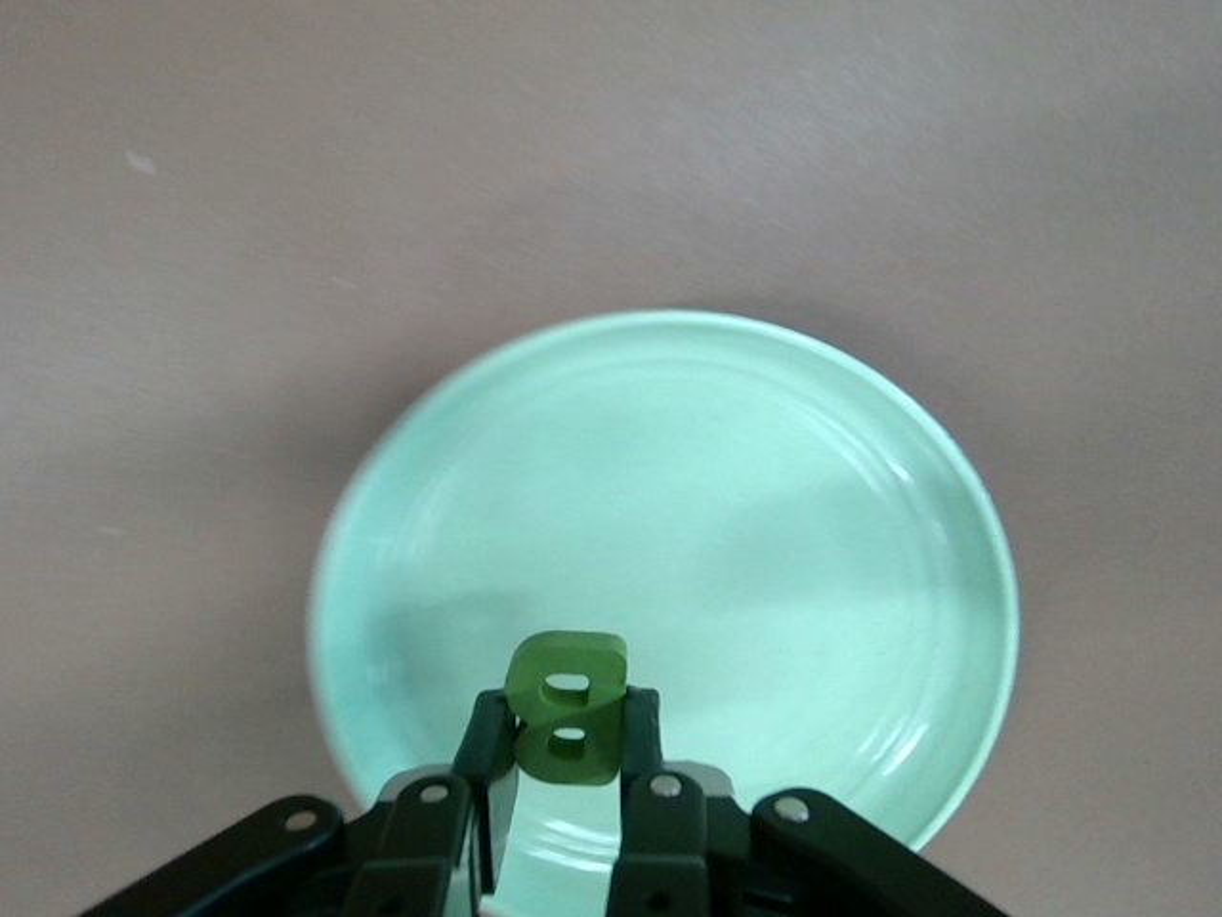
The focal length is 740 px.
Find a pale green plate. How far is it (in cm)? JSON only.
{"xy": [697, 486], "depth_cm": 21.9}
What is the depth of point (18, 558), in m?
0.231
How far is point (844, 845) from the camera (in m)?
0.100
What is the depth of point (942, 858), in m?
0.252
